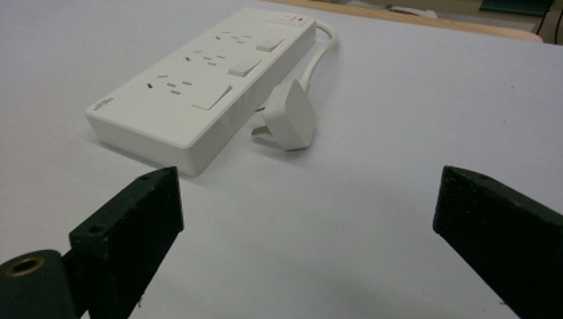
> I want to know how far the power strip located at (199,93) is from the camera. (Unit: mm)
~196 mm.
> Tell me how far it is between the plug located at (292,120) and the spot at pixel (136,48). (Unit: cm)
~22.7 cm.
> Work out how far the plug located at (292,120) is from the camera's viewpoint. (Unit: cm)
~17.4 cm.
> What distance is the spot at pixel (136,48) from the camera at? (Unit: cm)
~30.4 cm.
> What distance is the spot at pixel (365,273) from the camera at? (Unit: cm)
~13.3 cm.
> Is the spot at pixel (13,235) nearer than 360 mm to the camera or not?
Yes.
